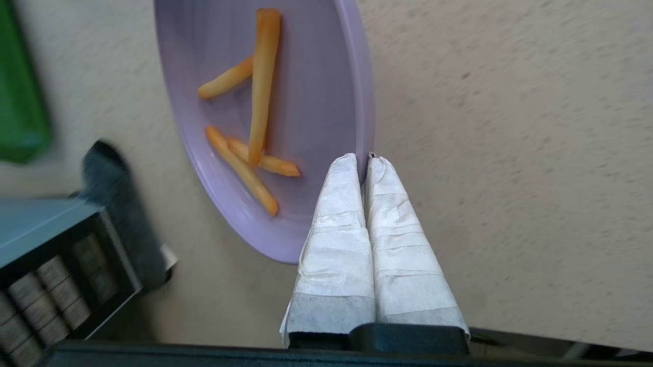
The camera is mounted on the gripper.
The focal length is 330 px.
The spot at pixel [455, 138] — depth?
about 8.8 inches
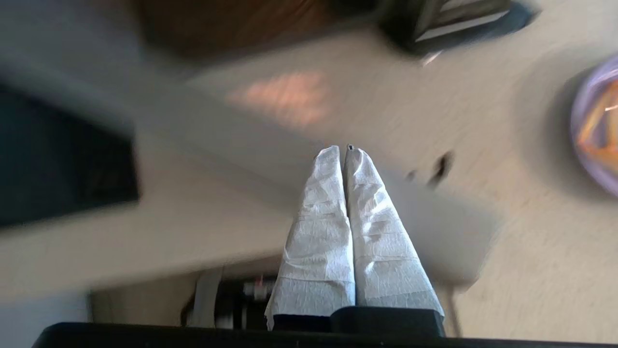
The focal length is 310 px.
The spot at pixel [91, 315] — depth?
about 45.3 inches
